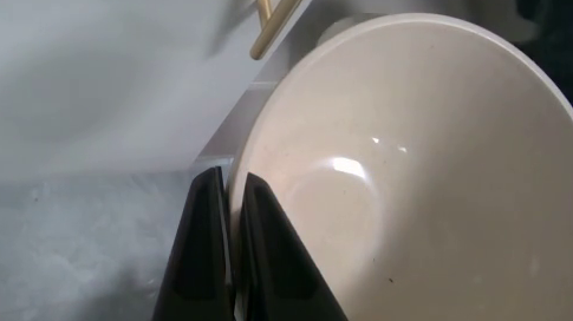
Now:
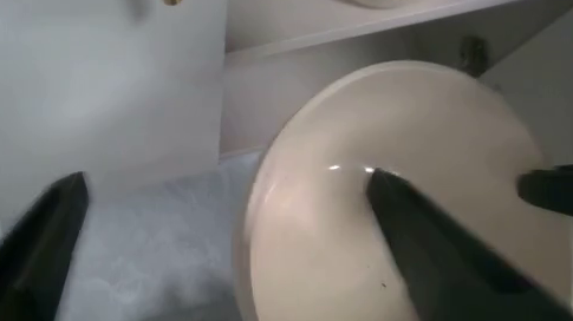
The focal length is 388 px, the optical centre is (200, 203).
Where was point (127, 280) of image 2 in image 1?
[86, 260]
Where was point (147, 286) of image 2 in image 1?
[105, 267]
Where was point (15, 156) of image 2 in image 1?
[39, 134]
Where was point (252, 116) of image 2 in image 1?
[224, 129]
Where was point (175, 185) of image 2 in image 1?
[141, 178]
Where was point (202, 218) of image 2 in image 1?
[163, 211]
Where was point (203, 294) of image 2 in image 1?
[156, 279]
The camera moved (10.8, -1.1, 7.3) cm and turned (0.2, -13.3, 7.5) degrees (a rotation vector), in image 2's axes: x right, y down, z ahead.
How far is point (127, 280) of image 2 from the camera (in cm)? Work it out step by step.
Match in image 1: (86, 260)
Lens distortion: small
With the camera's turn undone = (86, 260) rotated by (-0.2, 13.3, -7.5) degrees = (187, 267)
Disparity in x = 187 − 127 = 60 px
Pixels from centre = 187 − 200 = -13 px
Depth = (focal length × move right − pixels from centre × move ahead) ÷ disparity = (388 × 10.8 − (-13) × 7.3) ÷ 60 = (4190.4 − (-94.9)) ÷ 60 = 4285.3 ÷ 60 = 71.4 cm
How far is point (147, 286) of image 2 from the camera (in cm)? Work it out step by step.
Match in image 1: (105, 267)
Lens distortion: small
With the camera's turn undone = (105, 267) rotated by (-0.2, 13.3, -7.5) degrees = (206, 272)
Disparity in x = 206 − 147 = 59 px
Pixels from centre = 206 − 200 = 6 px
Depth = (focal length × move right − pixels from centre × move ahead) ÷ disparity = (388 × 10.8 − 6 × 7.3) ÷ 59 = (4190.4 − 43.8) ÷ 59 = 4146.6 ÷ 59 = 70.3 cm
